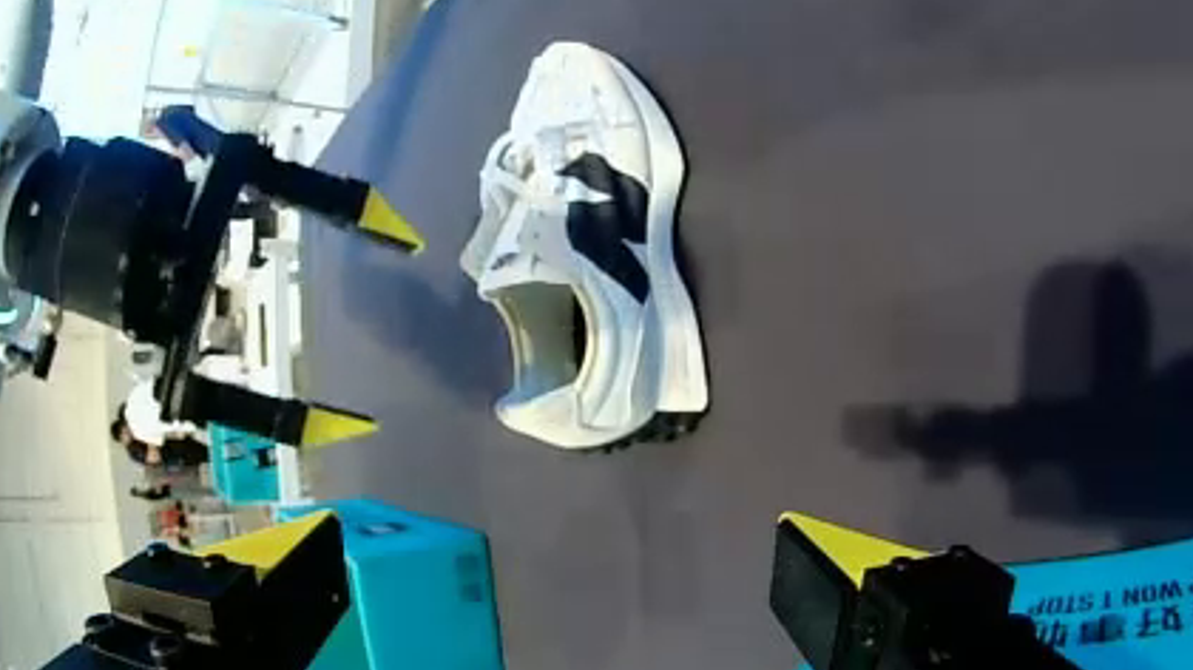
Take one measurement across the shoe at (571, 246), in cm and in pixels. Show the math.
Physical span: about 13.8 cm
Opposite edges: (460, 258), (675, 235)
Apparent span = sqrt((675 - 460)^2 + (258 - 235)^2) = 216 px
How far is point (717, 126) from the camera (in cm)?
36.5
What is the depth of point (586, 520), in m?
0.449
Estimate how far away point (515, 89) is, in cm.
54.7
